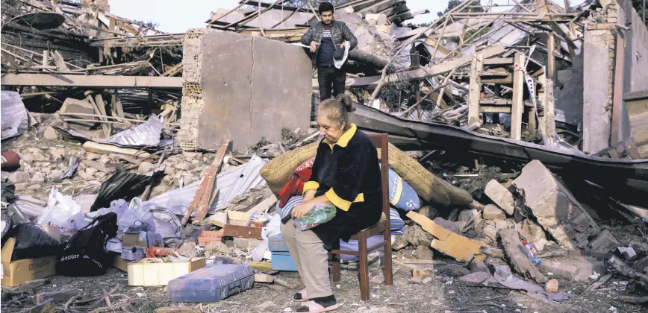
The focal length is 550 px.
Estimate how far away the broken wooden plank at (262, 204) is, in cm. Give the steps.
Edge pixels: (250, 213), (276, 197)
Real span ≈ 37.0 cm
Span in the image = √((276 − 250)² + (213 − 197)²) = 31 px
Distance = focal length × real span ÷ span in the image = 550 × 37.0 ÷ 31 = 656.5 cm
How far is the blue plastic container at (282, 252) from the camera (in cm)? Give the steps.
Edge pixels: (273, 235), (287, 271)
Real span ≈ 33.1 cm
Span in the image = √((287 − 273)² + (271 − 235)²) = 39 px
Distance = focal length × real span ÷ span in the image = 550 × 33.1 ÷ 39 = 466.8 cm
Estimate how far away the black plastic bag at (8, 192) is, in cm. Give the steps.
Edge pixels: (9, 182), (9, 203)
Real span ≈ 29.2 cm
Span in the image = 203 − 182 = 21 px
Distance = focal length × real span ÷ span in the image = 550 × 29.2 ÷ 21 = 764.8 cm
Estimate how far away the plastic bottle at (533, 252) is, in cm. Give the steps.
Edge pixels: (523, 240), (539, 265)
Real span ≈ 27.8 cm
Span in the image = √((539 − 523)² + (265 − 240)²) = 30 px
Distance = focal length × real span ÷ span in the image = 550 × 27.8 ÷ 30 = 509.7 cm
